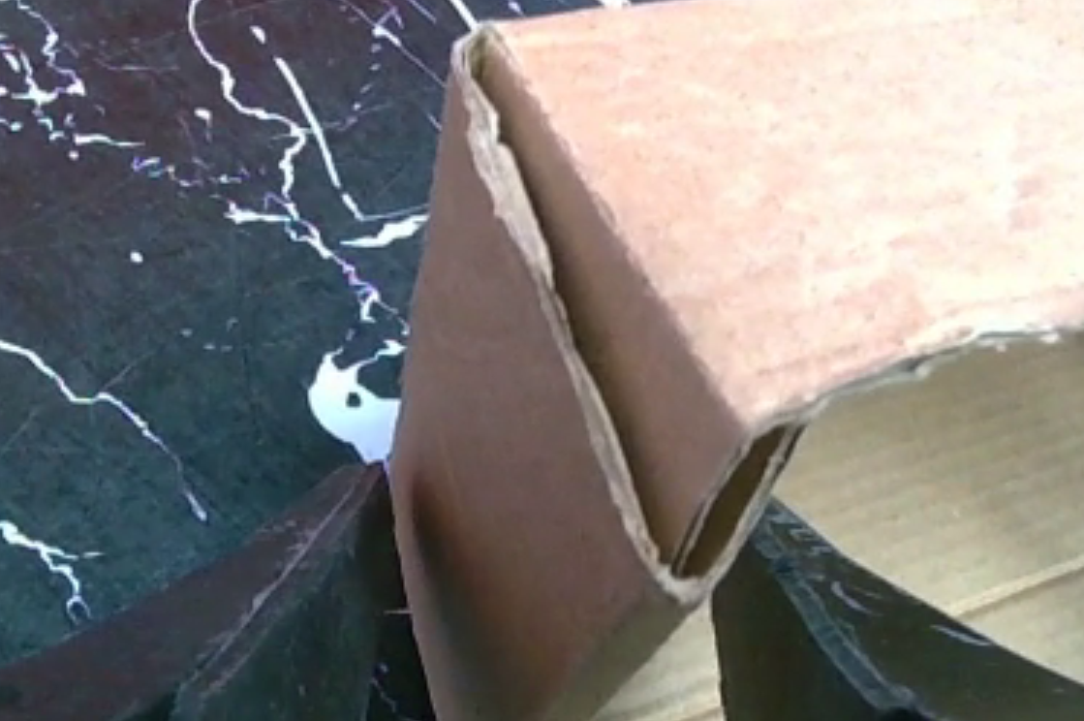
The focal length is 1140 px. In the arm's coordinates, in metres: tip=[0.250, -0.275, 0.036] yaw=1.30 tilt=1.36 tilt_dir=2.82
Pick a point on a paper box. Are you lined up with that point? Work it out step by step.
Paper box: pixel (722, 219)
Going straight down, the gripper lands at: (541, 500)
Gap right in the image: about -0.002 m
Gap up in the image: about -0.006 m (measured in the arm's xy plane; from this camera angle, the point appears above the landing spot)
Image right, in the arm's axes = (cos(yaw), sin(yaw)) = (cos(1.30), sin(1.30)) = (0.267, 0.964)
Image up, in the arm's axes = (-sin(yaw), cos(yaw)) = (-0.964, 0.267)
Move = gap right * image right + gap up * image up = -0.002 * (0.267, 0.964) + (-0.006) * (-0.964, 0.267) = (0.005, -0.004) m
New position = tip + move = (0.250, -0.275) + (0.005, -0.004) = (0.255, -0.279) m
Length of the move = sqrt(0.005^2 + (-0.004)^2) = 0.006 m
Lined up (within 0.02 m)? 0.006 < 0.02, so yes
